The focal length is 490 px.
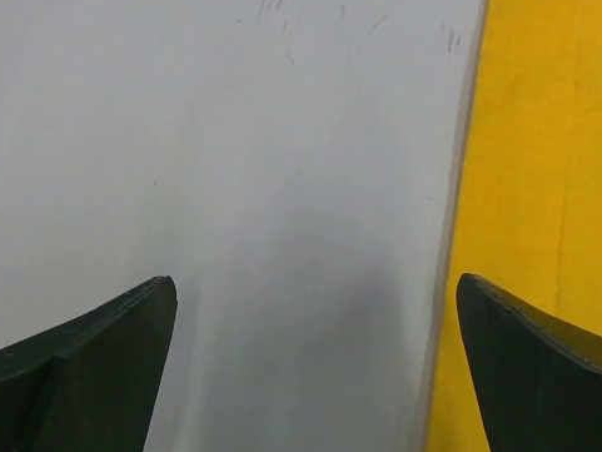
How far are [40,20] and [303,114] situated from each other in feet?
0.492

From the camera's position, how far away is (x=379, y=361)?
176 mm

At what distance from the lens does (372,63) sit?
23.2 centimetres

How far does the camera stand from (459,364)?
0.173m

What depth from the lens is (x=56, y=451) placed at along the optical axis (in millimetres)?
85

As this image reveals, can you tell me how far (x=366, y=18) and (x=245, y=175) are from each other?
0.106 m

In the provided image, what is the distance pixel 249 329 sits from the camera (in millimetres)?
183

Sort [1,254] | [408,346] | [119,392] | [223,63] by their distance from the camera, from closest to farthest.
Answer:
[119,392] → [408,346] → [1,254] → [223,63]

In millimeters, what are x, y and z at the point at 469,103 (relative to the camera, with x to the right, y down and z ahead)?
(77, -56, 220)

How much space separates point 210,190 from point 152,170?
0.093 feet

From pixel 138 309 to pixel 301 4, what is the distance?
19.0 centimetres

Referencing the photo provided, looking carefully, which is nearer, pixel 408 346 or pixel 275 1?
pixel 408 346

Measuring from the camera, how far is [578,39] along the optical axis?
23.2cm

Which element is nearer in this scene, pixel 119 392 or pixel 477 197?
pixel 119 392

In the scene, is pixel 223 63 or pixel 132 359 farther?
pixel 223 63

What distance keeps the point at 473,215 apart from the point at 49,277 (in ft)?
0.562

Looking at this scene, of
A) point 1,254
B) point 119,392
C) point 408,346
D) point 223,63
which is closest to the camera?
point 119,392

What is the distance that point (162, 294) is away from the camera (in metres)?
0.139

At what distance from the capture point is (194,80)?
23.2 cm

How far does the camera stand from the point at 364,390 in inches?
6.78

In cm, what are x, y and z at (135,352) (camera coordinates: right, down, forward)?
(-4.0, 3.1, 12.0)

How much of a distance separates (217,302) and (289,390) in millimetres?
43

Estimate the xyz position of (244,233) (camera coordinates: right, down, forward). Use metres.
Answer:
(-0.023, 0.003, 0.199)
